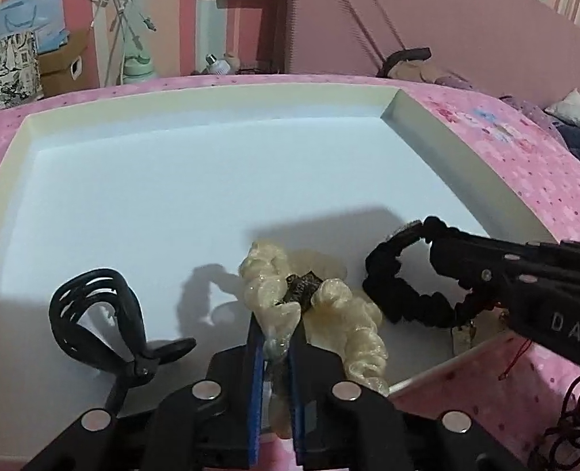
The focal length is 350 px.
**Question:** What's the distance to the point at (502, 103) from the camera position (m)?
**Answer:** 0.467 m

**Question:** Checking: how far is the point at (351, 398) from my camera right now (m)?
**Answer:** 0.072 m

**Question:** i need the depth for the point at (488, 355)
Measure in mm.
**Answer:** 158 mm

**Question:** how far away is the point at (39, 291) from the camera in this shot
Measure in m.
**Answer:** 0.147 m

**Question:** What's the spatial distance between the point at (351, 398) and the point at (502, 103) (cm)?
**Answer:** 56.7 cm

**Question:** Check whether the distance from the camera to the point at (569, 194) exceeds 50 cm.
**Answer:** No

